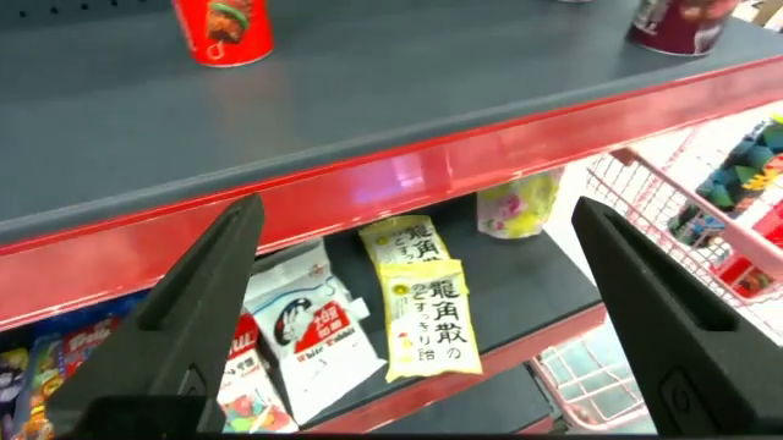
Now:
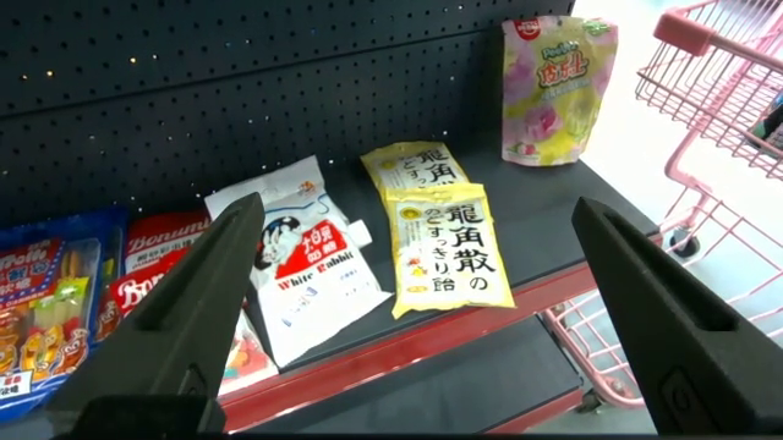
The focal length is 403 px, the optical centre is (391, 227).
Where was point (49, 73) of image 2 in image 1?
hidden
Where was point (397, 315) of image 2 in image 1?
[389, 381]
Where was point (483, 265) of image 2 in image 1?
[458, 337]
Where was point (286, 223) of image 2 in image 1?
[301, 303]
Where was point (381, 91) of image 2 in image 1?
hidden
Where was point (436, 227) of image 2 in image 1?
[421, 303]
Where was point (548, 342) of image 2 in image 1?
[525, 376]
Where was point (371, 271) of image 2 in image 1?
[369, 343]
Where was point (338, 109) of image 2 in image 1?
hidden
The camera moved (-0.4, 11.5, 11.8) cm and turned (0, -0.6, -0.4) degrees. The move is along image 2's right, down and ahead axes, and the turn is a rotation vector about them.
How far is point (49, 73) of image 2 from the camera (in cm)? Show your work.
In image 1: hidden, so can't triangulate
Depth by eye ≈ 40.0 cm
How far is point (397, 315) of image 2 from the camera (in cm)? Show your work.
In image 1: (389, 381)
Lens distortion: small
Corrected for the turn = (389, 381) rotated by (0, 0.6, 0.4) degrees = (392, 381)
Parallax in y = 381 − 315 = 66 px
Pixels from centre = 381 − 227 = 154 px
Depth = (focal length × move down − pixels from centre × move ahead) / parallax = (403 × 11.5 − 154 × 11.8) / 66 = (4634.5 − 1817.2) / 66 = 2817.3 / 66 = 42.7 cm
